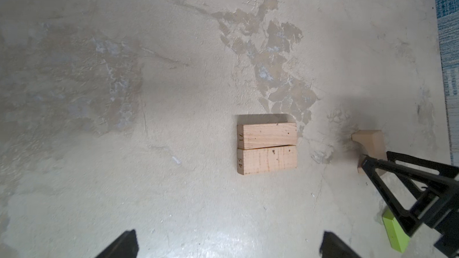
Operator: What's the distance from the claw tips to the lime green bar @ (399, 239)?
a) 19.4 centimetres
b) 39.1 centimetres
c) 78.7 centimetres
d) 9.6 centimetres
Robot: b)
